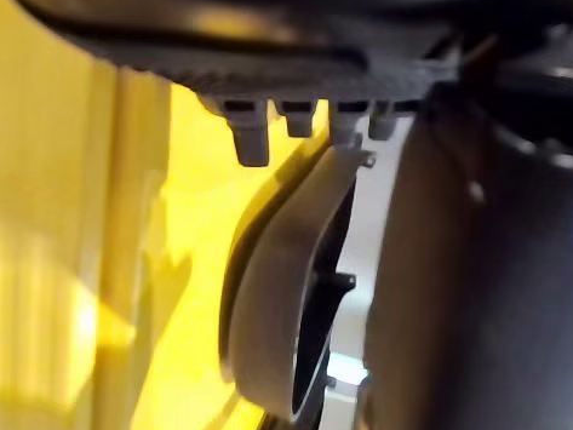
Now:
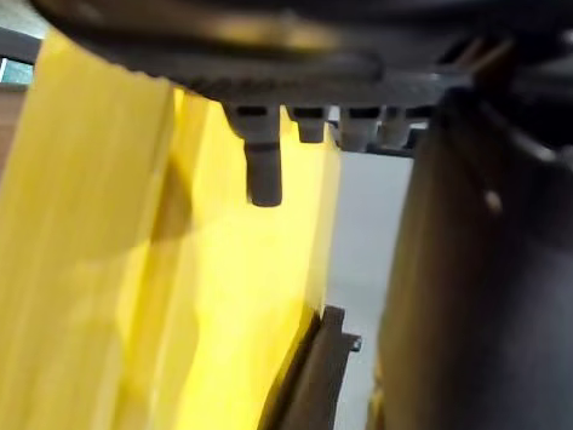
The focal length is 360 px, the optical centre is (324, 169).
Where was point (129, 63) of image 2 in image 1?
on the gripper
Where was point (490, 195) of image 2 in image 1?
on the gripper
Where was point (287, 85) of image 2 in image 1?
on the gripper
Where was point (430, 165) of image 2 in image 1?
on the gripper
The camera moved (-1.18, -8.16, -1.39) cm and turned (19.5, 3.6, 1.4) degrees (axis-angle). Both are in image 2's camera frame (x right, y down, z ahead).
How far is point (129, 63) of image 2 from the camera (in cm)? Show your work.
In image 1: it moves with the camera, so can't triangulate
Depth ~ 5.4 cm
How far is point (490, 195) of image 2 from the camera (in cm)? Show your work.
In image 1: it moves with the camera, so can't triangulate
Depth ~ 5.0 cm
